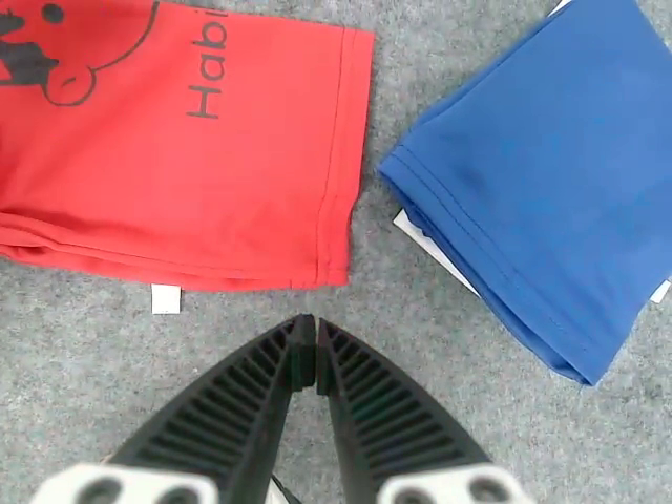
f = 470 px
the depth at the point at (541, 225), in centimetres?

It's 23.8 cm away.

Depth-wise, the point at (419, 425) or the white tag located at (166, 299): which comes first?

The point at (419, 425) is the nearer one.

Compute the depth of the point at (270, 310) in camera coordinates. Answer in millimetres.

Estimated at 258 mm.

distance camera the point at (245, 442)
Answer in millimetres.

Maybe 87 mm.

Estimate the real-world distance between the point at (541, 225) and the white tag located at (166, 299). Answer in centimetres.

About 19.7 cm, straight-line.

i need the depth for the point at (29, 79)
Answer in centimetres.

Estimated at 23.8 cm.

